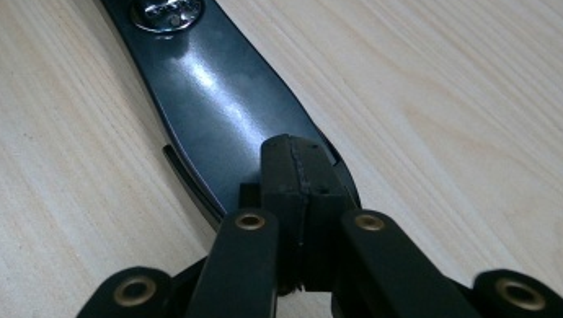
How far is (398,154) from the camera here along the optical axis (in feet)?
0.479

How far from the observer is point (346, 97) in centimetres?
15.1

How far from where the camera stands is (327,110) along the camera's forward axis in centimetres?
14.6

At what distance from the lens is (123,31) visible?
4.77 inches

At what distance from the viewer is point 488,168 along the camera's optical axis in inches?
6.05

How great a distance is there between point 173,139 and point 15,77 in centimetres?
6.7

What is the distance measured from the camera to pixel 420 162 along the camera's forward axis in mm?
147

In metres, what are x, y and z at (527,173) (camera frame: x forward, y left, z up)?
(0.157, -0.104, -0.006)

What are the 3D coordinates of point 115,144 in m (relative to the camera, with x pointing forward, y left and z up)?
(0.121, 0.059, 0.005)

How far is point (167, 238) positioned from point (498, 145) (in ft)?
0.465

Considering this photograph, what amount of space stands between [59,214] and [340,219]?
0.090 meters

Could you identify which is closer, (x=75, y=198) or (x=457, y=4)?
(x=75, y=198)

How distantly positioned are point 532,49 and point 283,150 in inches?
6.65

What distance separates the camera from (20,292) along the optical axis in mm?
99

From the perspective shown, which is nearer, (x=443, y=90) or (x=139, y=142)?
(x=139, y=142)

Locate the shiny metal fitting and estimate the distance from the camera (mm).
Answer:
[167, 5], 126 mm

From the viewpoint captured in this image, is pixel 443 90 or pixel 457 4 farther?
pixel 457 4

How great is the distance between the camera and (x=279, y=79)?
0.128m
